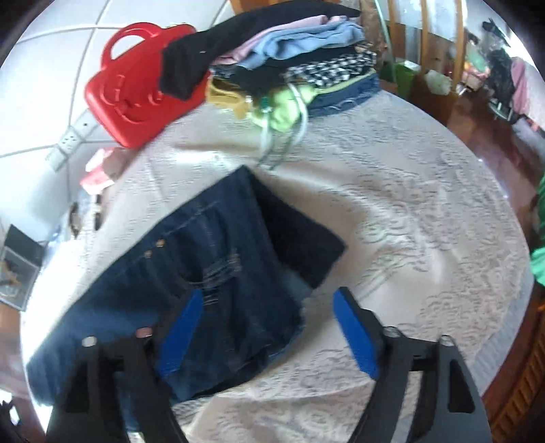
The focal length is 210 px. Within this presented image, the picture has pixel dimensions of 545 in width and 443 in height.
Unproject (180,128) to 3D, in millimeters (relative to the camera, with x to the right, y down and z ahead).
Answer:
(-195, -230, 388)

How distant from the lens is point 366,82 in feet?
0.876

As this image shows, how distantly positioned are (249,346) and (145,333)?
0.387 ft

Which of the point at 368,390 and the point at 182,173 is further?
the point at 182,173

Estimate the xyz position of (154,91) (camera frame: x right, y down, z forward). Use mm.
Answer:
(-242, -300, 316)

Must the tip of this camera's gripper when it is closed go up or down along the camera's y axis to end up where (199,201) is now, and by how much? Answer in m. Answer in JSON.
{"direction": "up", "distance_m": 0.075}

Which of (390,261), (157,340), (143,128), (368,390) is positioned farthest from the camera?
(143,128)

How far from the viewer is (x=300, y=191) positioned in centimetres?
22.9

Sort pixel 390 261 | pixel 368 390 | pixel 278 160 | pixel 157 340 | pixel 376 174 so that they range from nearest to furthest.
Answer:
pixel 157 340, pixel 368 390, pixel 390 261, pixel 376 174, pixel 278 160

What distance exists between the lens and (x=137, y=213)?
0.961 feet

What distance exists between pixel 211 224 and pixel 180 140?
9.69 inches

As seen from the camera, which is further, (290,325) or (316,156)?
(316,156)

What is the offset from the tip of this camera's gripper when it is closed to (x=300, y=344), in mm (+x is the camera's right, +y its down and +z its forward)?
(26, 59, 31)

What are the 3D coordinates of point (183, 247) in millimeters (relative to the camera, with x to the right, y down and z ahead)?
(-98, 16, 224)

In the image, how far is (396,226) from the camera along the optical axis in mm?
184

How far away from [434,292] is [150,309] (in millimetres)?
300

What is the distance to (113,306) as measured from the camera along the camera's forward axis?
0.686ft

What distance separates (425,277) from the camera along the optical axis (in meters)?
0.155

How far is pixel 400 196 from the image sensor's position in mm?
198

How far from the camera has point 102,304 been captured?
21.3cm

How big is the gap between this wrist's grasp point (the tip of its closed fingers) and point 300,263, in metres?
0.067

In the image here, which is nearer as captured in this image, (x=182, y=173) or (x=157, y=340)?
(x=157, y=340)

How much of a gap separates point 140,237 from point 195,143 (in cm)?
19.2

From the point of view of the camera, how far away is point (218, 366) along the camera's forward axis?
157 mm

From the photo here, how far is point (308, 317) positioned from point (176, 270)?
148 mm

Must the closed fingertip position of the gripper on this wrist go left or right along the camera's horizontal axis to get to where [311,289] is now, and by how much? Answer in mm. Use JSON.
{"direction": "right", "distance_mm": 37}

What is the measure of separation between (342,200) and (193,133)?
31.7 cm
